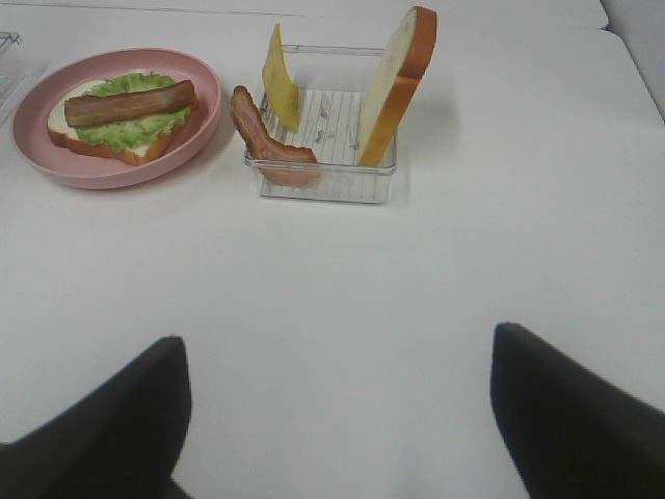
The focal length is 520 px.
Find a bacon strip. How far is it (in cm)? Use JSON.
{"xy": [86, 109], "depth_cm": 51.8}
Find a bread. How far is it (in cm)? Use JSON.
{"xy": [407, 54], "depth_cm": 41.7}
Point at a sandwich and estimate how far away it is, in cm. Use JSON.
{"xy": [126, 119], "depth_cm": 51.7}
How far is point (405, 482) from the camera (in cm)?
32.4
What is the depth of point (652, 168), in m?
0.503
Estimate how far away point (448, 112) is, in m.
0.562
